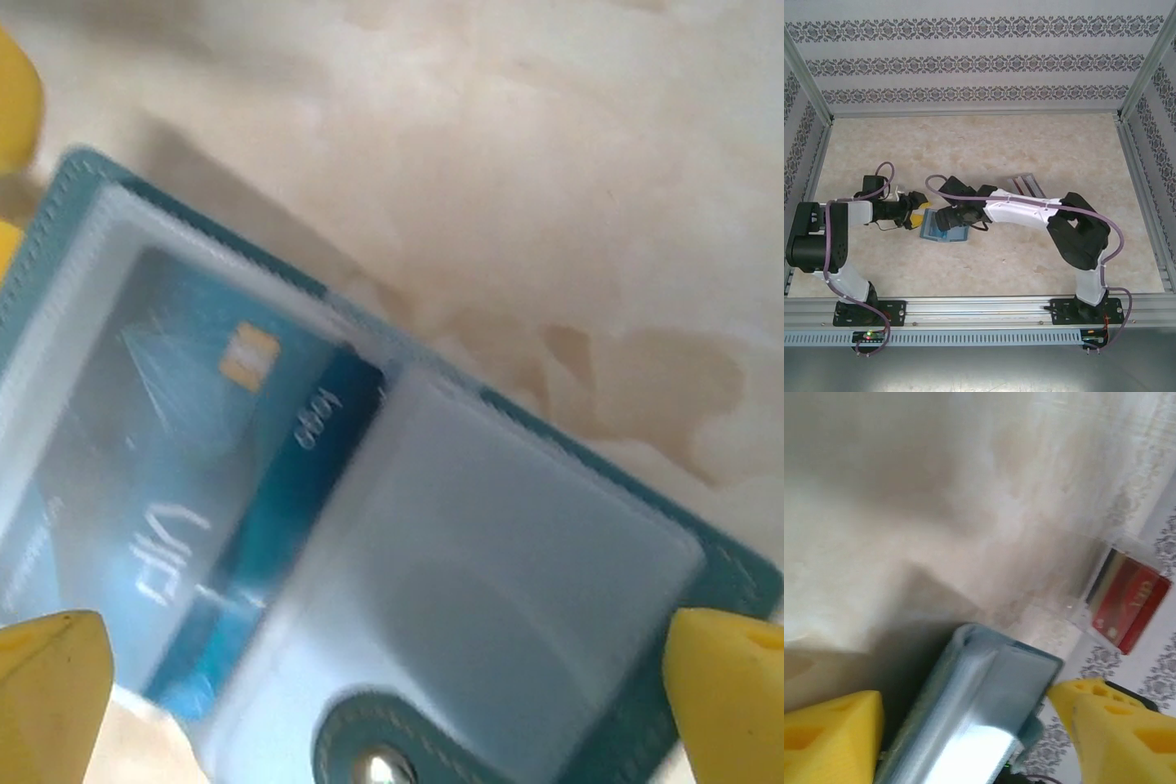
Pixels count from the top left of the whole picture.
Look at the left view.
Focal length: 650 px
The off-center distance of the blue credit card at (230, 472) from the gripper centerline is 3.1 centimeters left.
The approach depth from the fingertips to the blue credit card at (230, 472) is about 4.1 centimeters.
